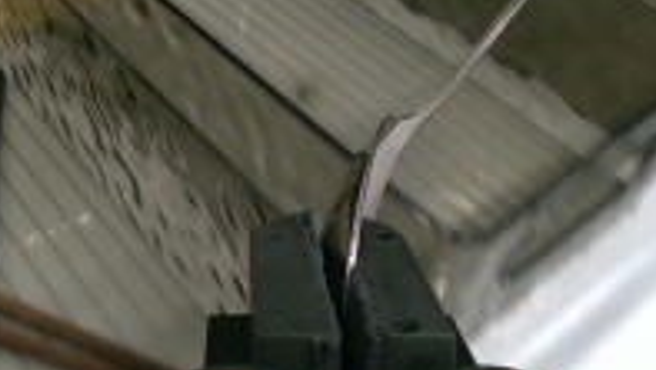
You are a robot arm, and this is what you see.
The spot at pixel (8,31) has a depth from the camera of two hundred eighty-three millimetres.
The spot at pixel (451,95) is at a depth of three hundred thirty-nine millimetres.
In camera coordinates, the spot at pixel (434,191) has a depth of two hundred ninety-nine millimetres.
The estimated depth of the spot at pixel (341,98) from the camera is three hundred twenty-nine millimetres.
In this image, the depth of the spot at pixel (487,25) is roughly three hundred forty-six millimetres.
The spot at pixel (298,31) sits three hundred sixty-one millimetres from the camera.
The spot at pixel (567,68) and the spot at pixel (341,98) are ninety-nine millimetres apart.
